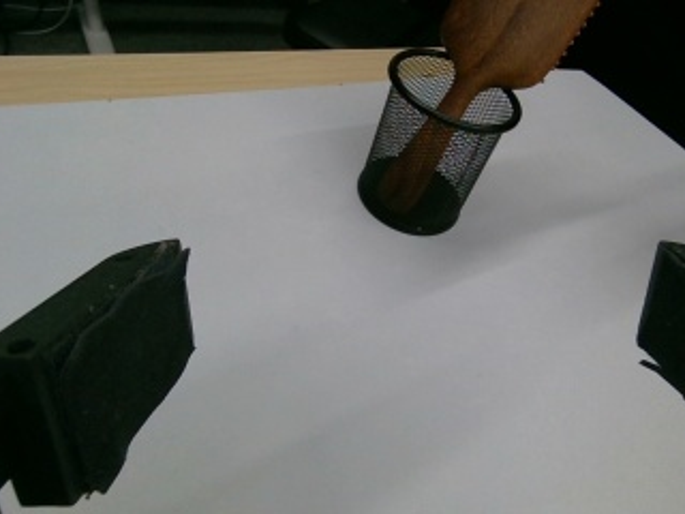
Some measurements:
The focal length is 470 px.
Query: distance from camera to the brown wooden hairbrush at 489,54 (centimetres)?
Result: 29.5 cm
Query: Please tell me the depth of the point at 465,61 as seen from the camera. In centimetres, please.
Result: 30.2 cm
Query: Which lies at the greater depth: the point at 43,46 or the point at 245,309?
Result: the point at 43,46
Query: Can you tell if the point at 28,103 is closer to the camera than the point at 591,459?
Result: no
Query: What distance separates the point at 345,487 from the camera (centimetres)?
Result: 21.9 cm
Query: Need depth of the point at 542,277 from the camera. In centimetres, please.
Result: 33.9 cm
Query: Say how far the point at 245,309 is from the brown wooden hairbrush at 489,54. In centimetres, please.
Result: 22.3 cm
